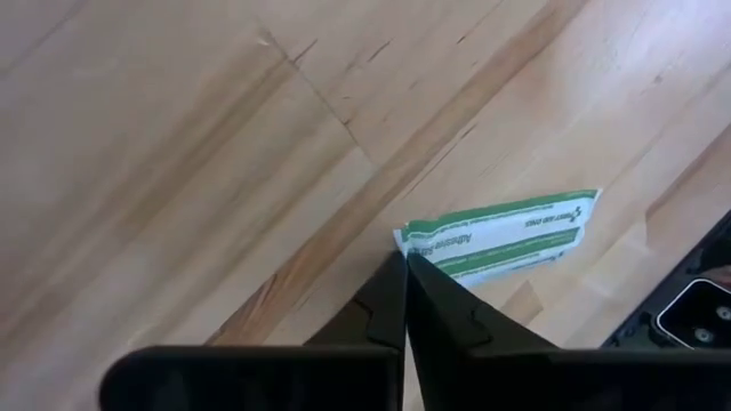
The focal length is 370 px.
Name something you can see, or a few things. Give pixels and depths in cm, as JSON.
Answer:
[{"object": "green-and-white strip packet", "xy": [501, 233], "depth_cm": 12.9}]

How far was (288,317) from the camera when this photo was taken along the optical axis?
100 mm

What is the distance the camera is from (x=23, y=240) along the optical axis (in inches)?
2.50

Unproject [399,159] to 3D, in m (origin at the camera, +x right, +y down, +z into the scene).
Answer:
(0.008, -0.013, 0.096)

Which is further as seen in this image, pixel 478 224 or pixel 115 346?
pixel 478 224

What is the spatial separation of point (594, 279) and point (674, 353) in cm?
17.2

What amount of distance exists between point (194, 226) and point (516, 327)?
0.214ft

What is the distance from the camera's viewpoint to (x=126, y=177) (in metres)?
0.066

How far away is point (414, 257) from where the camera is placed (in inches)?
3.93

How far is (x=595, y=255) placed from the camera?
0.568ft

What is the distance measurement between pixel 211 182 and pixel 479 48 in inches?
2.84

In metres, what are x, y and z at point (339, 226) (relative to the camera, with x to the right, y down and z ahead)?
(-0.007, 0.005, 0.095)

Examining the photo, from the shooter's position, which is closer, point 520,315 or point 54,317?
point 54,317

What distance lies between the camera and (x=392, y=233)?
10.5cm

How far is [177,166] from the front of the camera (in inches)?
2.74

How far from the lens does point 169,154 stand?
6.8cm

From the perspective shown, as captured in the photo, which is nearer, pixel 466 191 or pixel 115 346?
pixel 115 346

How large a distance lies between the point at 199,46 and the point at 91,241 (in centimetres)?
4.1
